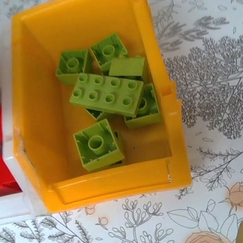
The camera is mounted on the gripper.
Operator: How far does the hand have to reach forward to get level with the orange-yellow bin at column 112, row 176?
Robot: Approximately 9.9 cm.
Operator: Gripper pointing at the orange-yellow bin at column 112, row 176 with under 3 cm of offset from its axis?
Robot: No.
